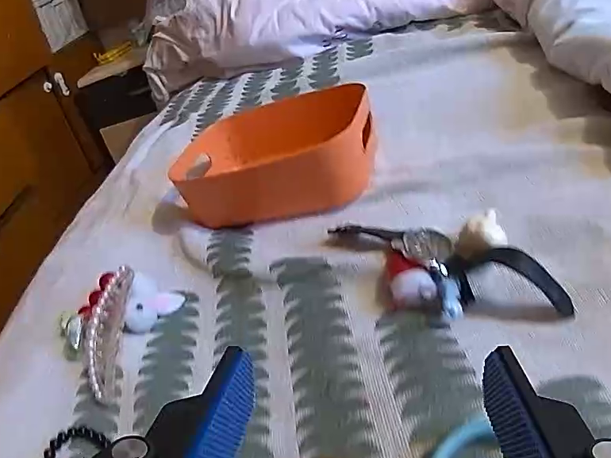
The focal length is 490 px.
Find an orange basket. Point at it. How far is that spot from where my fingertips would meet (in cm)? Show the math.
Where the fingertips would meet: at (370, 369), depth ≈ 12.9 cm
Orange basket: at (301, 155), depth ≈ 39.5 cm
Ahead = object depth − fingertip depth = 39.5 − 12.9 = 26.6 cm
Right of the fingertips ≈ -5.4 cm
Down from the fingertips ≈ -10.1 cm
Straight-line distance = √(ahead² + right² + down²) = √(26.6² + (-5.4)² + (-10.1)²) = 29.0 cm
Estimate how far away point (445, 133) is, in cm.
50.8
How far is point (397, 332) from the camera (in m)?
0.311
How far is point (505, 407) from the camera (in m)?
0.098
